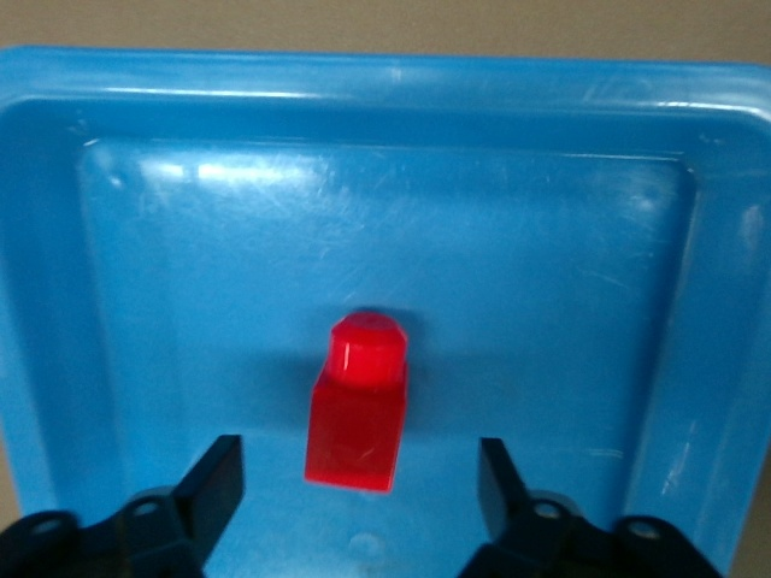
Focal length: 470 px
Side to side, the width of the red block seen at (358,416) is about 3 cm.
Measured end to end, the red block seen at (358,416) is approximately 6 cm.
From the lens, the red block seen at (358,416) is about 15 cm away.
